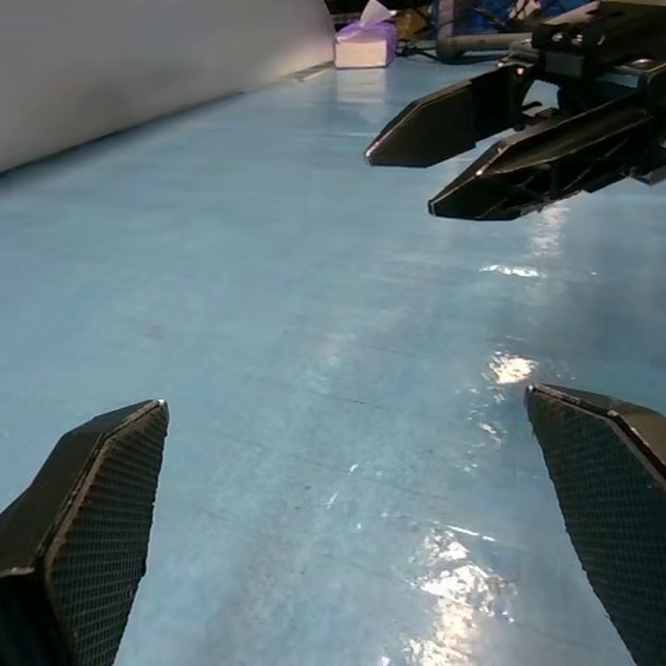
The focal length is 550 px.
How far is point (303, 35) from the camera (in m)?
0.896
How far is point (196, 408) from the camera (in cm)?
22.3
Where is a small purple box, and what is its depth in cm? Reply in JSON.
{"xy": [368, 43], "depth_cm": 89.6}
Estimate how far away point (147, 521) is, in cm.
9.4
